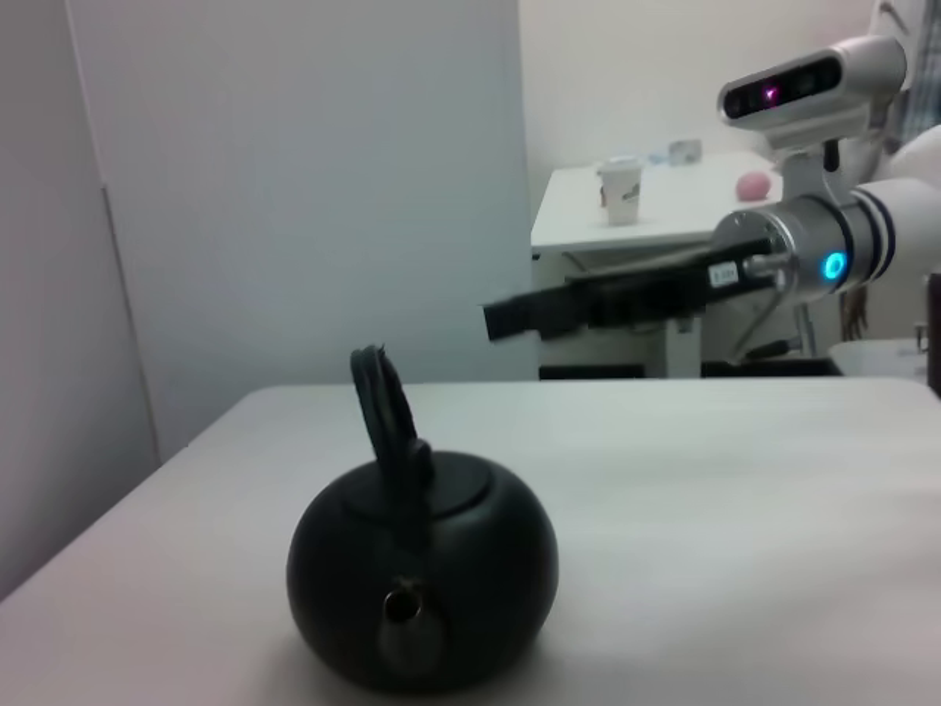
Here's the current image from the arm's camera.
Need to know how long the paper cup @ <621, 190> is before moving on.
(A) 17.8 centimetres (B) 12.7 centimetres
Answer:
B
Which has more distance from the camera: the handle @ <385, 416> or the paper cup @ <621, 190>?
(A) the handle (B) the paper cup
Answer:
B
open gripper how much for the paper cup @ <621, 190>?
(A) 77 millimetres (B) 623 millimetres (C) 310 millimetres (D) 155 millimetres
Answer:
A
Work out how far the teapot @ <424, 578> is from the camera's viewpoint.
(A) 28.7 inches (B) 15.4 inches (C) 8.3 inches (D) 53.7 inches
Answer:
B
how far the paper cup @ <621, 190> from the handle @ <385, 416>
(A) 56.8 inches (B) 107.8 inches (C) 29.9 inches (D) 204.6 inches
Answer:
A
